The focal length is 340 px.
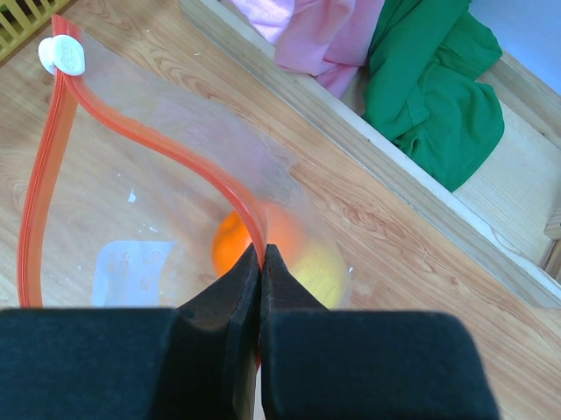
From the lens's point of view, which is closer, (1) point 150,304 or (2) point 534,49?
(1) point 150,304

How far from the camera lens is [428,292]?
399mm

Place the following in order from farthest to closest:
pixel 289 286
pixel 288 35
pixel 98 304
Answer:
1. pixel 98 304
2. pixel 288 35
3. pixel 289 286

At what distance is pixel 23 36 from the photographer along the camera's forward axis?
36.8 centimetres

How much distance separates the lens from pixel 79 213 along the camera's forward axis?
0.348 meters

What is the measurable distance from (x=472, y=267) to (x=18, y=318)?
0.470 meters

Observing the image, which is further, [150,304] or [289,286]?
[150,304]

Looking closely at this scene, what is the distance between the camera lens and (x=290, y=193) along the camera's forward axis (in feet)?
1.276

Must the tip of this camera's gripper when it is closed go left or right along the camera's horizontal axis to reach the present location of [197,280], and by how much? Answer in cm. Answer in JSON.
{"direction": "left", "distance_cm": 7.7}

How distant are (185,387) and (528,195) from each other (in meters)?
0.537

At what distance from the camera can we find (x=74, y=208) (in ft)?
1.141

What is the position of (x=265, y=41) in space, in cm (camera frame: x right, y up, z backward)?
(-1.4, 18.2, -37.1)

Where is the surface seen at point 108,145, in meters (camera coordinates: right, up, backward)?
(-0.184, 0.068, -0.368)

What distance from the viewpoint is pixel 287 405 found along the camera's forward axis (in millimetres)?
28

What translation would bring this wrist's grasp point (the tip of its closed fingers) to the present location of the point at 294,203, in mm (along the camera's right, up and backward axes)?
(26, 24, -237)

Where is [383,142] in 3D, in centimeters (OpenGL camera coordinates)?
(11.5, 7.1, -37.0)

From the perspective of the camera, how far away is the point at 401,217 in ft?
1.357

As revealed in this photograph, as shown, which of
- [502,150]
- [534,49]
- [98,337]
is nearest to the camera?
[98,337]

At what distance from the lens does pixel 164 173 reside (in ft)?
1.223

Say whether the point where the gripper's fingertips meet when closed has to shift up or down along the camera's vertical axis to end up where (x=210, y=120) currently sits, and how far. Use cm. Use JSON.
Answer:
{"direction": "up", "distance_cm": 12.0}

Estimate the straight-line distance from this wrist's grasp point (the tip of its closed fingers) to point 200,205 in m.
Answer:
0.238

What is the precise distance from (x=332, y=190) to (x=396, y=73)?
0.147 meters

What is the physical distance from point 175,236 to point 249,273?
0.898 feet

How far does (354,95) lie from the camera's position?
1.406 feet

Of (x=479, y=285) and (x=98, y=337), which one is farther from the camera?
(x=479, y=285)

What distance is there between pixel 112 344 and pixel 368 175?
410 millimetres
